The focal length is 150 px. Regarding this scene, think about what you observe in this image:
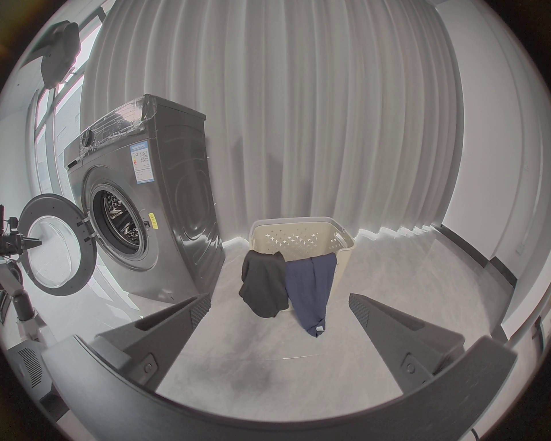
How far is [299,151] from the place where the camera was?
85.3cm

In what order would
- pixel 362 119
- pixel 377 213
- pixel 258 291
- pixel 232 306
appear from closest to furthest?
1. pixel 258 291
2. pixel 232 306
3. pixel 362 119
4. pixel 377 213

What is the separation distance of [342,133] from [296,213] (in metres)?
0.598

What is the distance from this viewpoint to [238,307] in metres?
0.629

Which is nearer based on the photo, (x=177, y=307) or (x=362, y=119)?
(x=177, y=307)

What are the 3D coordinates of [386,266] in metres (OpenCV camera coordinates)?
(0.726, 0.310, 0.824)

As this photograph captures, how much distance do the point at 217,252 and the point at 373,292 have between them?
2.910 ft

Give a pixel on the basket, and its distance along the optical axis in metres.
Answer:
(302, 237), 0.717 metres

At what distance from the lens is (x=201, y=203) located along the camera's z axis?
61.5cm

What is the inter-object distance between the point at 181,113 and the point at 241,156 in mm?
431

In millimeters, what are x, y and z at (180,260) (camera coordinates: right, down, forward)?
(-331, 141, 449)

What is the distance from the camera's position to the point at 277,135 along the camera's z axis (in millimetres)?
783

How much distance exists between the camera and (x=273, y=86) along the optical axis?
66.0cm

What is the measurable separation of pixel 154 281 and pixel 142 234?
0.259 meters

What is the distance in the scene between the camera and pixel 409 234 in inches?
44.98

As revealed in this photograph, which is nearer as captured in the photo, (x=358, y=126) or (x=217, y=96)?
(x=217, y=96)

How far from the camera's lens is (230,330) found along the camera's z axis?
0.525 metres

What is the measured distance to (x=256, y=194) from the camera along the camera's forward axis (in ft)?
3.159
